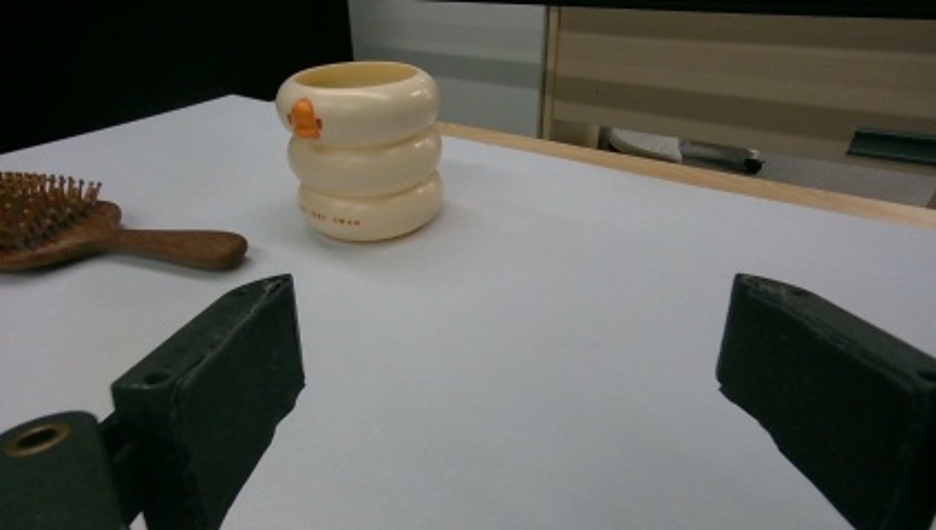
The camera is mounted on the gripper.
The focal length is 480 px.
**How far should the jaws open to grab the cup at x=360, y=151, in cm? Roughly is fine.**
9 centimetres.

